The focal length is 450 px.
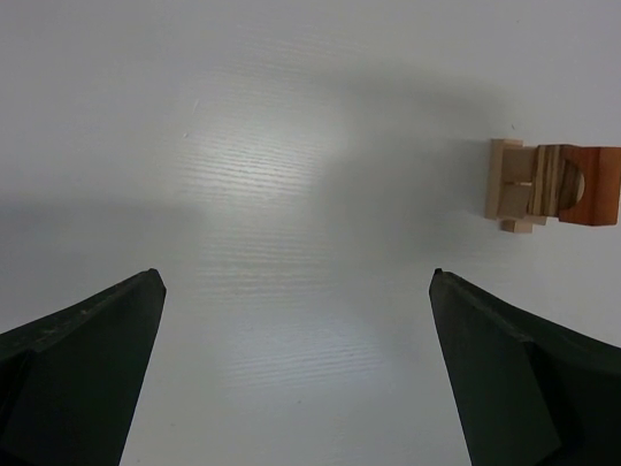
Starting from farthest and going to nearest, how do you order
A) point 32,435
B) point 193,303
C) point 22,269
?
point 193,303
point 22,269
point 32,435

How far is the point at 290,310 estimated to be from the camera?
35.7 centimetres

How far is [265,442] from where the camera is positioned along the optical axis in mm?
367

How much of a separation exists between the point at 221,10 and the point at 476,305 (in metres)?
0.277

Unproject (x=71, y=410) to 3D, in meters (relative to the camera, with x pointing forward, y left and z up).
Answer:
(0.095, 0.050, -0.037)

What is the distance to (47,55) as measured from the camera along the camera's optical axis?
26.8 centimetres

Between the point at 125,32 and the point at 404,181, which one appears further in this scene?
the point at 404,181

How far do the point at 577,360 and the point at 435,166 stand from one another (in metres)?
0.337

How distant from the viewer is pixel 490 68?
0.400m

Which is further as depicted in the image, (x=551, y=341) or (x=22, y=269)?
(x=22, y=269)

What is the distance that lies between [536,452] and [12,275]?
0.300 metres

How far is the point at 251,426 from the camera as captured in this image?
0.360m

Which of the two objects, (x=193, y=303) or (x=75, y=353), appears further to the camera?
(x=193, y=303)

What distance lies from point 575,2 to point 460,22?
14.6cm

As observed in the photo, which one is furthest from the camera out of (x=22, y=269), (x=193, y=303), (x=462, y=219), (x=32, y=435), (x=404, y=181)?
(x=462, y=219)

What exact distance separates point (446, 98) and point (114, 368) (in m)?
0.354

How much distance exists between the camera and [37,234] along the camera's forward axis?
0.919 feet

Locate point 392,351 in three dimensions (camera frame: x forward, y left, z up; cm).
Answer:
(40.4, -7.4, -10.6)

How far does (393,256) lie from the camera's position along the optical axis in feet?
1.275

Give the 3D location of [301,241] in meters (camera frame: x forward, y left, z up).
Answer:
(0.352, 0.007, -0.006)

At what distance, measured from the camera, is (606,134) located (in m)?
0.475

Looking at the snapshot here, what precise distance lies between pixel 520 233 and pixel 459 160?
0.099m

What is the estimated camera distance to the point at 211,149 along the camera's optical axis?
31.4 cm
